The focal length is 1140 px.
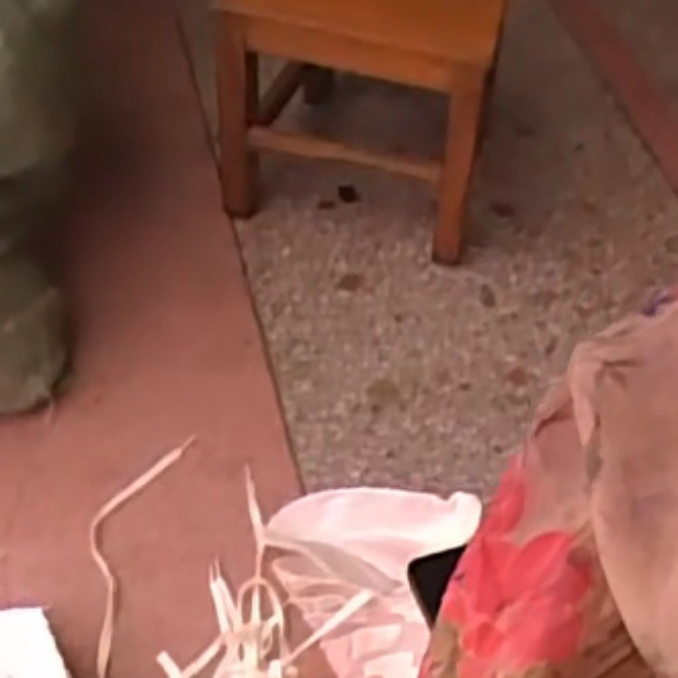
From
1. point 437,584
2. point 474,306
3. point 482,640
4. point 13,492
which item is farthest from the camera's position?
point 474,306

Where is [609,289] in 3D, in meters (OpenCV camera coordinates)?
(0.317, -0.057, 1.317)

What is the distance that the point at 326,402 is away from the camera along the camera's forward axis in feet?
3.833

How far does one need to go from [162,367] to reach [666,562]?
0.960 m

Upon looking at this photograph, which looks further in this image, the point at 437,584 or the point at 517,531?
the point at 437,584

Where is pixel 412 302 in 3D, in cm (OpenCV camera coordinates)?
(8.5, -4.1, 128.7)

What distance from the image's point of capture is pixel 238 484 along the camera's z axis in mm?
1099

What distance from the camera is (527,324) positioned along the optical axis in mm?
1256

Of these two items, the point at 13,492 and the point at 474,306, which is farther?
the point at 474,306

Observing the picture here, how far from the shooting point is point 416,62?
116.7 cm

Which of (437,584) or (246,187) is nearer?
(437,584)

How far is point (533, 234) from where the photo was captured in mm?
1380

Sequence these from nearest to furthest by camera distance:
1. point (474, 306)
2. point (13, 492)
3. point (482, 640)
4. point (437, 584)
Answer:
point (482, 640), point (437, 584), point (13, 492), point (474, 306)

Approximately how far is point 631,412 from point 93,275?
1001mm

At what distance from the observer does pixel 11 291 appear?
1.073m

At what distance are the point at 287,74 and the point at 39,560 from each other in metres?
0.665

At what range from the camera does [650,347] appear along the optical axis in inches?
11.98

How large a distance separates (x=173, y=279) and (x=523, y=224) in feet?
1.426

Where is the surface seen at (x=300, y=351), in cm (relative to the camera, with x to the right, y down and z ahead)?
(-3.9, 1.4, 121.8)

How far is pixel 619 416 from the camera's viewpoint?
0.293 metres

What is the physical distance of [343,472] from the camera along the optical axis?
1.098 m

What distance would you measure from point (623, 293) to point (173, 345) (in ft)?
1.702

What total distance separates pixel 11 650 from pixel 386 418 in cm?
43.0
